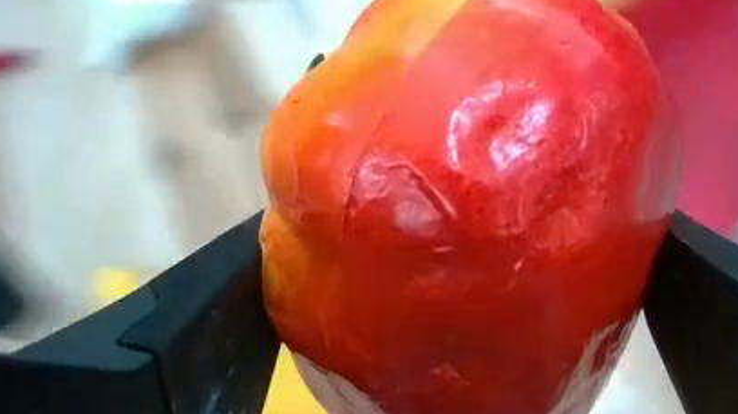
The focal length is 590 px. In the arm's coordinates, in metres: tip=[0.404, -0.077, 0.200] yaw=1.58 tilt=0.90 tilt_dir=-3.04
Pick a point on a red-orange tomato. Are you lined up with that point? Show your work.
Red-orange tomato: pixel (465, 205)
Going straight down, the gripper lands at: (463, 235)
Error right in the picture ~ 0.002 m
Error up in the picture ~ -0.013 m, ignoring height (the point only appears above the landing spot because of the viewpoint)
Picture right, in the arm's axes = (cos(yaw), sin(yaw)) = (cos(1.58), sin(1.58)) = (-0.009, 1.000)
Picture up, in the arm's axes = (-sin(yaw), cos(yaw)) = (-1.000, -0.009)
Move = error right * picture right + error up * picture up = 0.002 * (-0.009, 1.000) + (-0.013) * (-1.000, -0.009) = (0.013, 0.002) m
New position = tip + move = (0.404, -0.077) + (0.013, 0.002) = (0.417, -0.075) m
Length of the move = sqrt(0.013**2 + 0.002**2) = 0.013 m
Lined up (within 0.02 m)? 0.013 < 0.02, so yes
